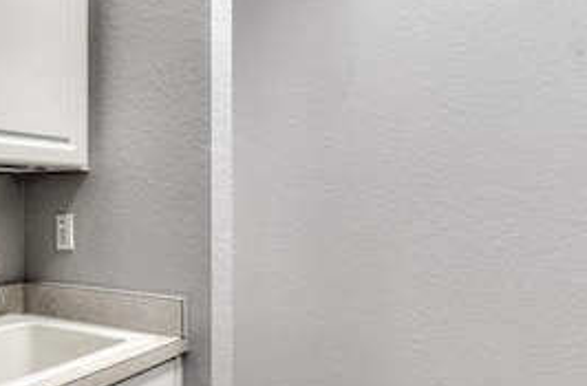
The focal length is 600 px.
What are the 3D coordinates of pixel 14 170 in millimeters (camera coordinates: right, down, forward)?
(-791, -65, 1578)

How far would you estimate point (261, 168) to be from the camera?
255 cm

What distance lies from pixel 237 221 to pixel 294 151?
385mm

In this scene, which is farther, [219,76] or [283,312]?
[283,312]

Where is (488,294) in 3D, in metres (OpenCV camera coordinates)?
(0.62, 0.35, 2.29)

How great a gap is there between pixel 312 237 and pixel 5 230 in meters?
1.23

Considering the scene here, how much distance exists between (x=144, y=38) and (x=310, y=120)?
3.37 feet

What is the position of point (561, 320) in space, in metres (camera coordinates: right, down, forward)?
(0.81, 0.41, 2.22)

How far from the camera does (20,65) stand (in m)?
1.35

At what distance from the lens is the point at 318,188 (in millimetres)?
2471

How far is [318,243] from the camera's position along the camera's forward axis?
2475 mm

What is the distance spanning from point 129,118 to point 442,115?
120 centimetres

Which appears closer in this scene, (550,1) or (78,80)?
(78,80)

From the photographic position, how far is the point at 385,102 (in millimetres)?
2392

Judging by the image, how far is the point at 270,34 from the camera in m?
2.54

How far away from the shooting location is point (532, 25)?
2.25m

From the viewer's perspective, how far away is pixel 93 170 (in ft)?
5.29

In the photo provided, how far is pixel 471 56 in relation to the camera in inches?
90.6

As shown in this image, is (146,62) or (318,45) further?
(318,45)

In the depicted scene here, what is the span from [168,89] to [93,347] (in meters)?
0.70

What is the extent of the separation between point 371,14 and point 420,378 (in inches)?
52.9
